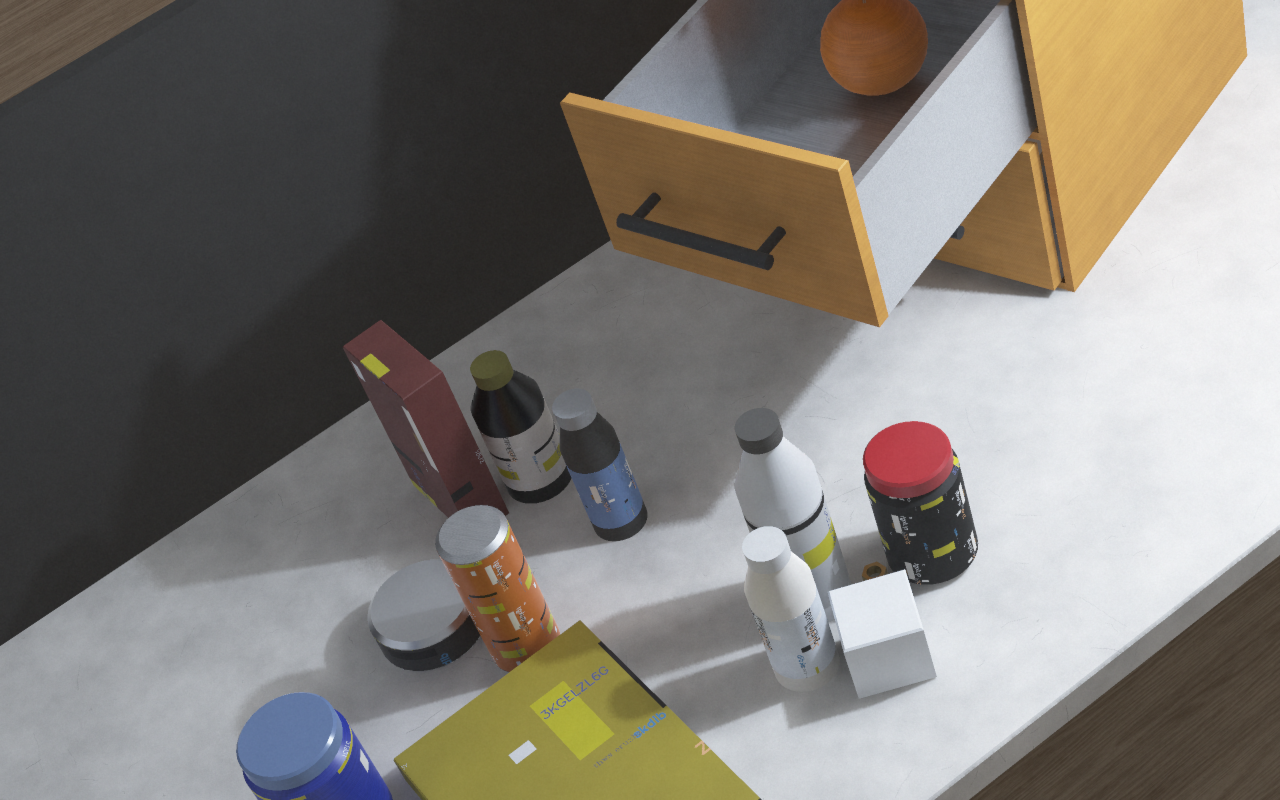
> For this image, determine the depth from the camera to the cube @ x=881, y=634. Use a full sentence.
The distance between the camera and the cube @ x=881, y=634 comes out to 141cm.
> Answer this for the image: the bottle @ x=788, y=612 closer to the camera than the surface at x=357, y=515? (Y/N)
Y
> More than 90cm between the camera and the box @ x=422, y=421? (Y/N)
Y
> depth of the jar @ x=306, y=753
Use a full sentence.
By my estimate, the jar @ x=306, y=753 is 140cm from the camera.
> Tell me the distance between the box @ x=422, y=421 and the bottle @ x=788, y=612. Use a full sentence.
The box @ x=422, y=421 and the bottle @ x=788, y=612 sit about 33cm from each other.
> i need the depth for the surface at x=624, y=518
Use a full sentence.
The picture puts the surface at x=624, y=518 at a depth of 159cm.
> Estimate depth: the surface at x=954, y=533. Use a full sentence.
The surface at x=954, y=533 is at a depth of 146cm.
